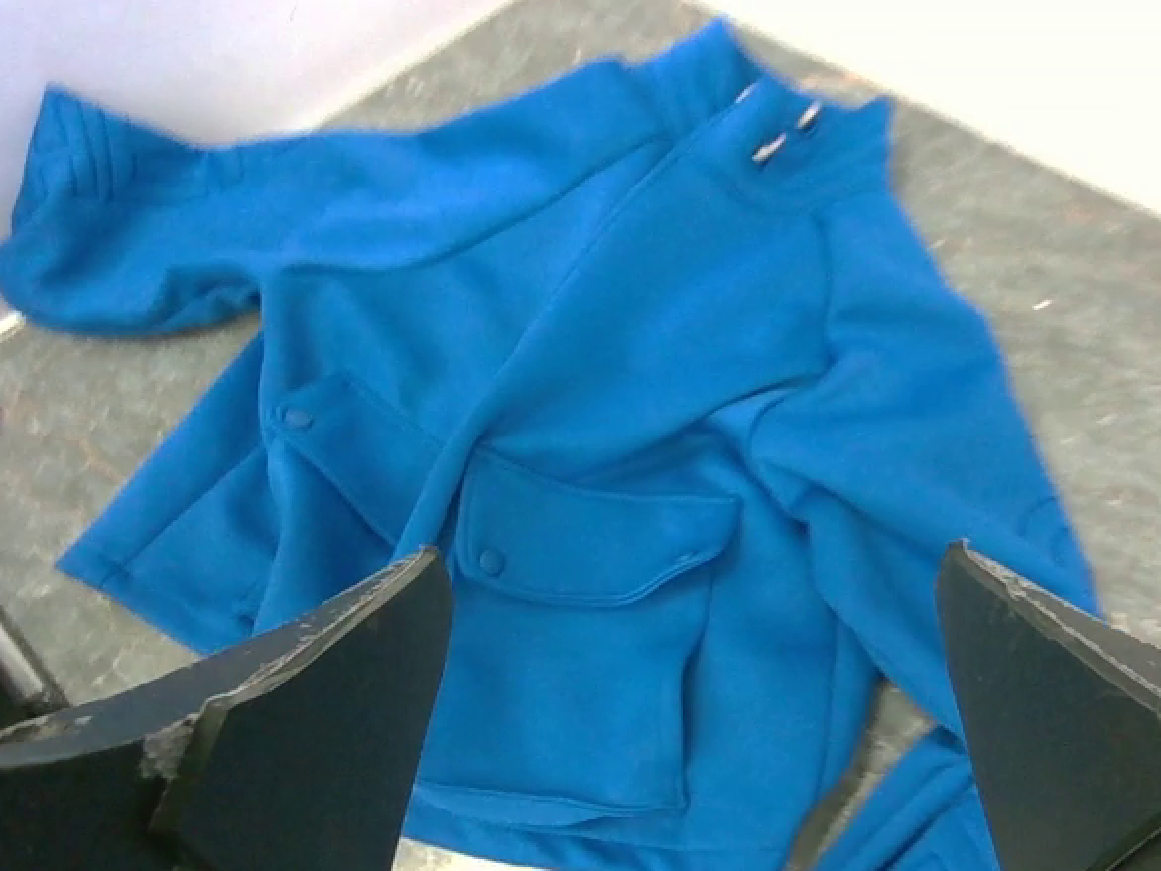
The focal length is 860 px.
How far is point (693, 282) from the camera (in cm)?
53.8
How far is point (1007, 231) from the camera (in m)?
0.605
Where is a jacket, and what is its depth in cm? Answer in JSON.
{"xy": [622, 366], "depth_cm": 50.2}
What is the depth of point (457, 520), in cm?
47.5
